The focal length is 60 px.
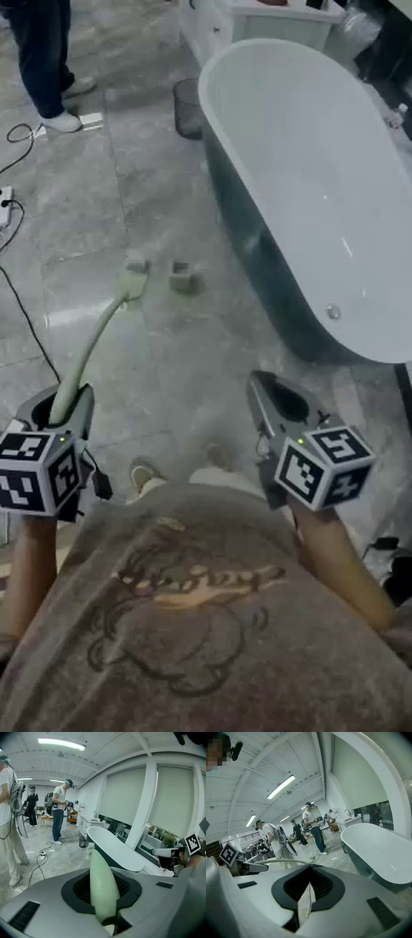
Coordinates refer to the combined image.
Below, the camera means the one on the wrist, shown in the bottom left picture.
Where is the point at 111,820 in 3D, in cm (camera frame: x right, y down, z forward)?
(28.6, -48.6, 196.4)

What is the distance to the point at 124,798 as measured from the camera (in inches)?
56.88

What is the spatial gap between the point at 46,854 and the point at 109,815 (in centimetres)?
203.2

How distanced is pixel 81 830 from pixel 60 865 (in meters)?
1.40

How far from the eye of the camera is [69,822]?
3567mm

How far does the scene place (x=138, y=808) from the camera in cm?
105.6

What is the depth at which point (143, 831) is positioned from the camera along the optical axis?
1.24m

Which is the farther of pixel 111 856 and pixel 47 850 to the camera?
pixel 47 850

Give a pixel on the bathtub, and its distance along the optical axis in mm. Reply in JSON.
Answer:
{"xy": [113, 849], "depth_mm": 1471}

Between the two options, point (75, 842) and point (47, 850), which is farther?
point (75, 842)

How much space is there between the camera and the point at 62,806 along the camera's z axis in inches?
47.06

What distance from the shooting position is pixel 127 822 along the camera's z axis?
142.6 centimetres

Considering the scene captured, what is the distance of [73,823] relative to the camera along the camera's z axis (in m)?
3.69

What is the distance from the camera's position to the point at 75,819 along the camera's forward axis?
3400mm

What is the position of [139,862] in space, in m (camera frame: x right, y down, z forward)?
(0.614, 0.470, 0.887)

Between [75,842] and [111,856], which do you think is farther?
[75,842]

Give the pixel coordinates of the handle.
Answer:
(102,886)

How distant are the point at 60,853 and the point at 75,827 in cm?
210.4

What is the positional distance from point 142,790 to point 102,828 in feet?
4.47
